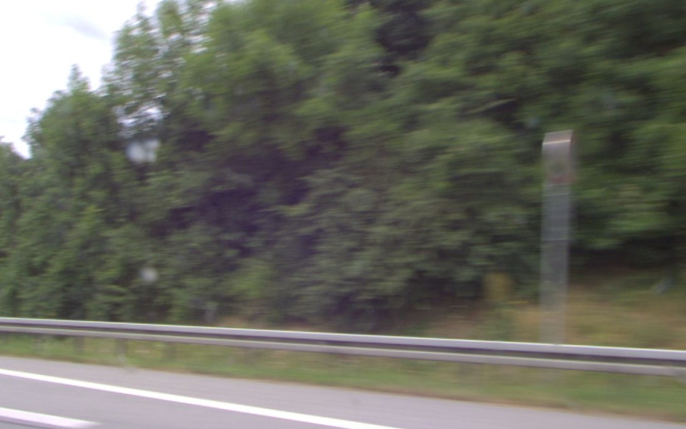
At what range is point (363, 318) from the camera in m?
14.4

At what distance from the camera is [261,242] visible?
16.4 m

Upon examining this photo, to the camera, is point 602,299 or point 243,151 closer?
point 602,299

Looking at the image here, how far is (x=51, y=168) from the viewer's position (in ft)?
62.8

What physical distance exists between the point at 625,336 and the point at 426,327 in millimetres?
3823

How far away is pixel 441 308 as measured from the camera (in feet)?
47.2

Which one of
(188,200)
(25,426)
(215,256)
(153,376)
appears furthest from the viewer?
(188,200)

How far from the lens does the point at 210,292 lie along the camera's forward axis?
16.7 m

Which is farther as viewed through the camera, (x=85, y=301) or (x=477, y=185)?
(x=85, y=301)

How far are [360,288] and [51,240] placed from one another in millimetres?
10433

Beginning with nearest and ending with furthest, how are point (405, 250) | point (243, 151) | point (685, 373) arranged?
point (685, 373)
point (405, 250)
point (243, 151)

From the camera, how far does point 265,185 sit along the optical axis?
1671cm

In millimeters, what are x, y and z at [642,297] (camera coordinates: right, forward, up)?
(5651, 12743, -1526)

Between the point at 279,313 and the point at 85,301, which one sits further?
the point at 85,301

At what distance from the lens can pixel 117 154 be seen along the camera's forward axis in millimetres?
19037

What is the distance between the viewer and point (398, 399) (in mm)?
8854

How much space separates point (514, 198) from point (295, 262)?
5.17 m

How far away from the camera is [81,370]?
11.6 metres

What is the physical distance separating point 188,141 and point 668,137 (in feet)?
38.1

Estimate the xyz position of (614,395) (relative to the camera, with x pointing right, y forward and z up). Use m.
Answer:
(3.64, 8.89, -2.36)

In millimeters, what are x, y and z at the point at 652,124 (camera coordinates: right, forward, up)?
(5697, 12752, 1564)

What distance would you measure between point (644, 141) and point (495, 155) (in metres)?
3.29

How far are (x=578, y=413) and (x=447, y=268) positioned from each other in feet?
19.5
